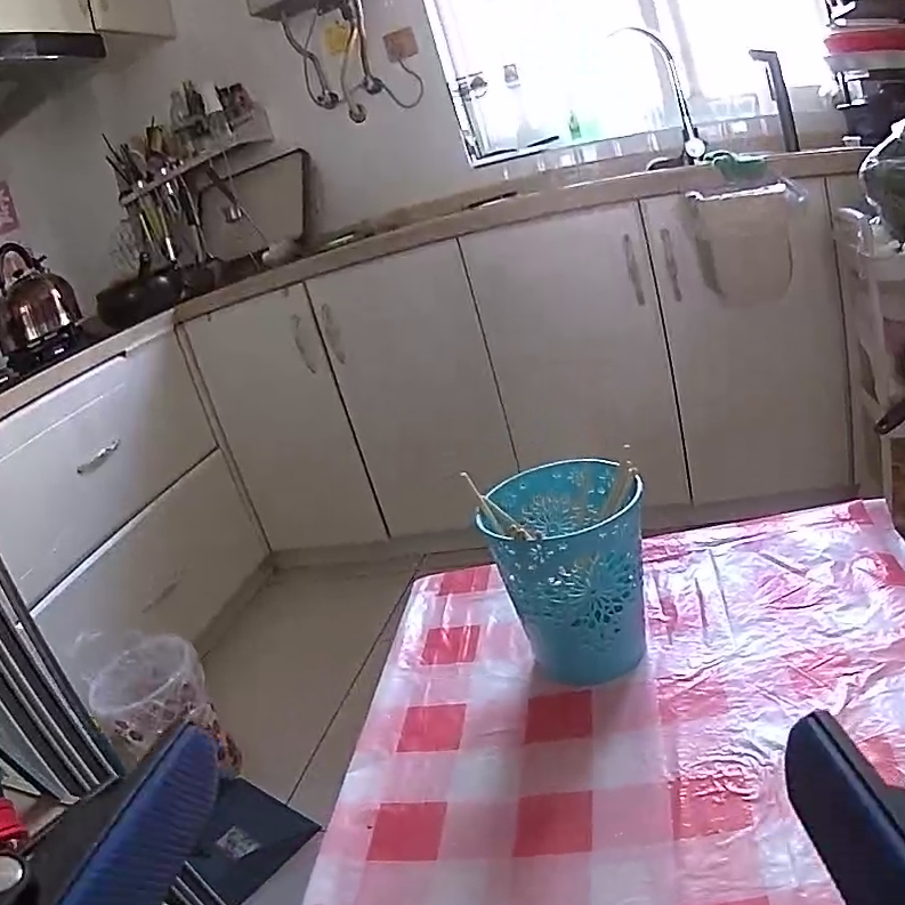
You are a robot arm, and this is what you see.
### What distance separates the red-and-white checked cloth from the camera in centimeters?
40.1

### what is distance between the teal cut-out basket at (574, 581) and the red-and-white checked cloth at (568, 901)
Answer in centimeters.
23.5

### Would you mind estimating how wide the teal cut-out basket is in centimeters?
11.1

